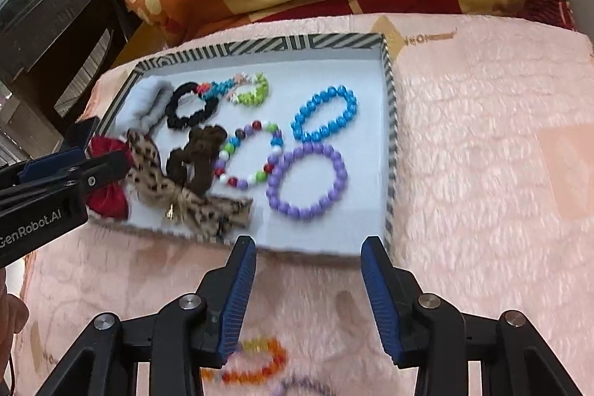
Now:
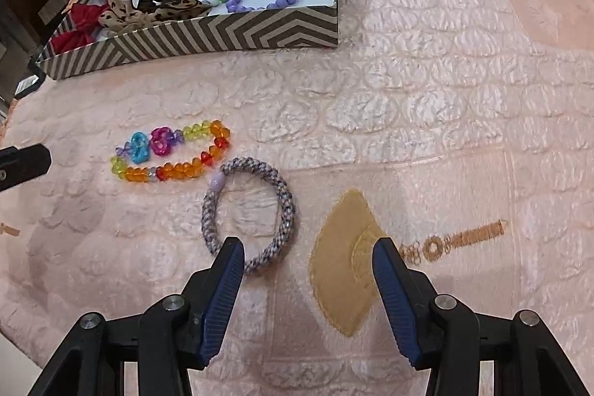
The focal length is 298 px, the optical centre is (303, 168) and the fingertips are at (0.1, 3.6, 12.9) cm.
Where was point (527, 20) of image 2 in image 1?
[560, 189]
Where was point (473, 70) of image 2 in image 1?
[502, 274]
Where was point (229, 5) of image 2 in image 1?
[269, 194]
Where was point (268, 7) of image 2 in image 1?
[313, 209]
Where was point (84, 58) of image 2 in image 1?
[120, 226]
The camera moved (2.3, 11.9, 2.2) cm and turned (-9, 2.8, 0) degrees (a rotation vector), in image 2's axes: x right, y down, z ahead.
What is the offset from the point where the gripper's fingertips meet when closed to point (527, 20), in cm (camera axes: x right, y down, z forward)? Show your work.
In image 1: (560, 189)
Lens distortion: too large to triangulate
Depth ~ 18.3 cm
Right of the camera ~ 19.8 cm
Down from the camera ~ -13.1 cm
Offset = (right, down, depth) - fingertips = (19.8, -13.1, 18.3) - (0.1, 3.6, 12.9) = (19.7, -16.7, 5.4) cm
Would the fingertips close on that exact spot? no
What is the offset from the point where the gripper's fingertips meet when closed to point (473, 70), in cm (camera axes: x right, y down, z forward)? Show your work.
In image 1: (502, 274)
Lens distortion: too large to triangulate
Depth ~ 17.1 cm
Right of the camera ~ 11.6 cm
Down from the camera ~ -6.7 cm
Offset = (right, down, depth) - fingertips = (11.6, -6.7, 17.1) - (0.1, 3.6, 12.9) = (11.5, -10.3, 4.2) cm
Would the fingertips close on that exact spot? no
